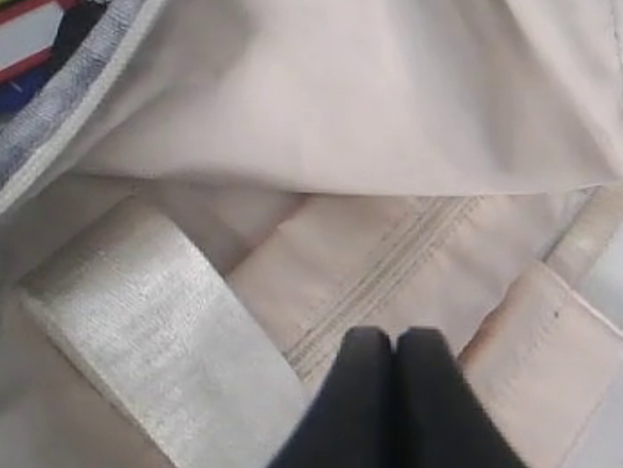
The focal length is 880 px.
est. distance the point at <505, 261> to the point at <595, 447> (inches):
3.6
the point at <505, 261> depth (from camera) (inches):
12.5
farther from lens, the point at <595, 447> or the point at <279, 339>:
point at <595, 447>
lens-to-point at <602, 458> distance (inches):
13.8
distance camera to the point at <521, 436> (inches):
13.6
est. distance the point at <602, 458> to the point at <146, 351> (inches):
8.1
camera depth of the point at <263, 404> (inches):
9.3
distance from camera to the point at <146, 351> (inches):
9.0
